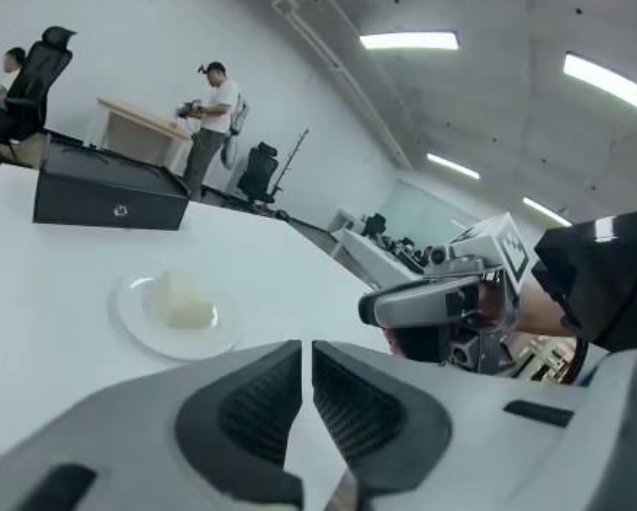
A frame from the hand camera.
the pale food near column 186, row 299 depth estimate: 0.23 meters
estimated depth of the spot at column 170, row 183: 0.33 meters
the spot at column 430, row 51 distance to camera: 2.24 meters
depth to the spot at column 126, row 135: 1.80 meters
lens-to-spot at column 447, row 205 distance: 4.73 meters
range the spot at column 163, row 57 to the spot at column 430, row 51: 3.54 meters
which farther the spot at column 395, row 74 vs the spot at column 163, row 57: the spot at column 395, row 74
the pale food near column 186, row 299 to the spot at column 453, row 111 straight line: 4.88 meters
